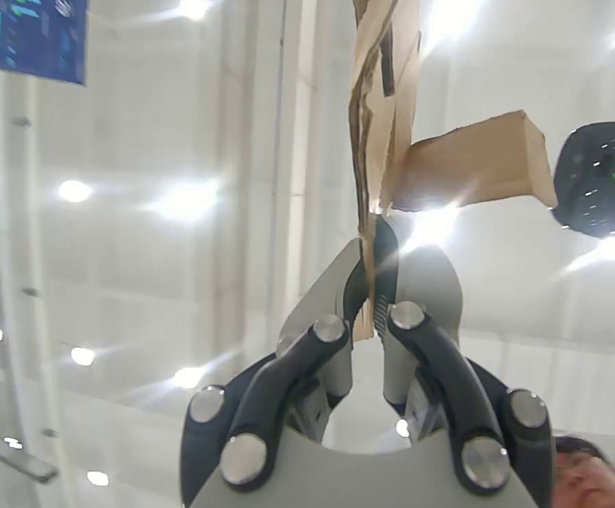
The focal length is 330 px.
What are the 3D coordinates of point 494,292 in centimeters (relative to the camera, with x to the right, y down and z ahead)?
(217.6, 45.5, 350.2)

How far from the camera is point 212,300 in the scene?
4409mm

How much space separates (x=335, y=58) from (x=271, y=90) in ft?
2.75

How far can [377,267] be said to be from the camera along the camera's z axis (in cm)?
11.1

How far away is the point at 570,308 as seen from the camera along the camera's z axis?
322.4cm

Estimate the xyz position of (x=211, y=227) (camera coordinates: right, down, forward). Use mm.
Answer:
(-1108, -318, 4180)

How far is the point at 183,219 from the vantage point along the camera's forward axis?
4191mm

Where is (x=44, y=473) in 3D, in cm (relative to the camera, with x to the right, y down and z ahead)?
(-311.9, 259.8, 416.1)

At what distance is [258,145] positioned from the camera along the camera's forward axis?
406.0 cm

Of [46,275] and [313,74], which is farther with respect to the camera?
[46,275]

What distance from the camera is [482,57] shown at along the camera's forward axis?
10.525ft

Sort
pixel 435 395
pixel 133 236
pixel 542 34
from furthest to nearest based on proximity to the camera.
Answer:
1. pixel 133 236
2. pixel 542 34
3. pixel 435 395

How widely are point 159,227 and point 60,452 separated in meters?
3.26

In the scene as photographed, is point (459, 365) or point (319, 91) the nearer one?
point (459, 365)

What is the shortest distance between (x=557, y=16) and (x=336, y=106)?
2.52m

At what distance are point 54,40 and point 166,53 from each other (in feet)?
3.47

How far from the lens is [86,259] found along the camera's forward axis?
14.139 feet

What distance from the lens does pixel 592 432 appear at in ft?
10.84

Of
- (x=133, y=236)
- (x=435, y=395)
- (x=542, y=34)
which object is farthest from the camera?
(x=133, y=236)

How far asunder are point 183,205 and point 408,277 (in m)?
4.36

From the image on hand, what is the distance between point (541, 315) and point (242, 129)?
13.482 ft

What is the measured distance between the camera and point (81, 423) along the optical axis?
179.92 inches

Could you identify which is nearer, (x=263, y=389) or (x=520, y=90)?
(x=263, y=389)
